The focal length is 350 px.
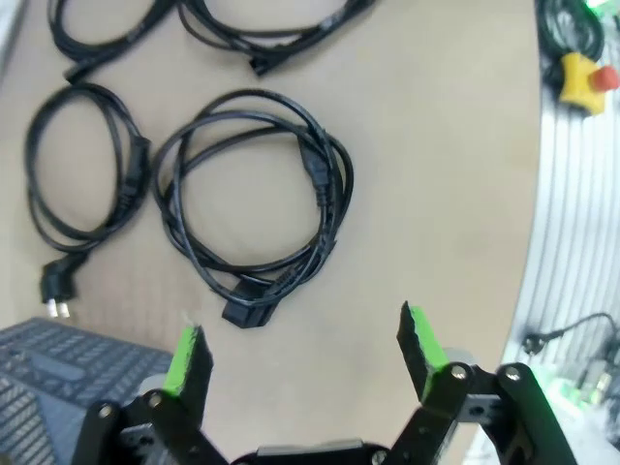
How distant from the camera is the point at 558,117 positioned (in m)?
0.416

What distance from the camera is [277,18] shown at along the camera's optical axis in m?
0.268

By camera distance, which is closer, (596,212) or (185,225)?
(185,225)

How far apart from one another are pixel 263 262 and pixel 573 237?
46.8cm

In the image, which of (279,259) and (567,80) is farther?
(567,80)

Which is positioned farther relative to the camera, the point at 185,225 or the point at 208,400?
the point at 208,400

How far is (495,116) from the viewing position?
0.913 ft

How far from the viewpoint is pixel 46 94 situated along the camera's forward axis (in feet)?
0.887

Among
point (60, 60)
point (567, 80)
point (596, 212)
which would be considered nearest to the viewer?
point (60, 60)

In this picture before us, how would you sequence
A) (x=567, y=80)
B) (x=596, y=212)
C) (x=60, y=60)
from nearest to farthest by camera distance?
(x=60, y=60) → (x=567, y=80) → (x=596, y=212)

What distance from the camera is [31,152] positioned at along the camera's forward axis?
0.879ft

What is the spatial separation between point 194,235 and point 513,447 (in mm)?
271

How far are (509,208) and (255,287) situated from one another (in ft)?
0.774

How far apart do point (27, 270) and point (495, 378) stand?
1.355ft

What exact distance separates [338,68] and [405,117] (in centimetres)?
7.1

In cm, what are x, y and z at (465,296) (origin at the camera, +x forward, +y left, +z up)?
(29.6, -14.1, -5.4)

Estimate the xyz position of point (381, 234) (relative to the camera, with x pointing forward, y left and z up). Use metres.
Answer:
(0.289, -0.059, 0.002)

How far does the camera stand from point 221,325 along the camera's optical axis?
0.298 m

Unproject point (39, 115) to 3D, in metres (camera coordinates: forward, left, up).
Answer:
(0.261, 0.270, 0.121)

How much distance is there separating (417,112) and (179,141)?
20.4 centimetres

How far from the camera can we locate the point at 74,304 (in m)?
0.295

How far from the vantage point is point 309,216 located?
0.287 meters

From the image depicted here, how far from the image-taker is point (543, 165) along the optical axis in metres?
0.424
